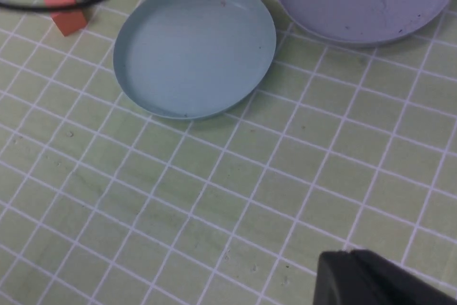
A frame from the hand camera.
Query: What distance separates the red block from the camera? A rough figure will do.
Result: approximately 0.55 metres
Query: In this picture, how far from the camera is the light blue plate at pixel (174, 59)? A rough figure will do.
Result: approximately 0.51 metres
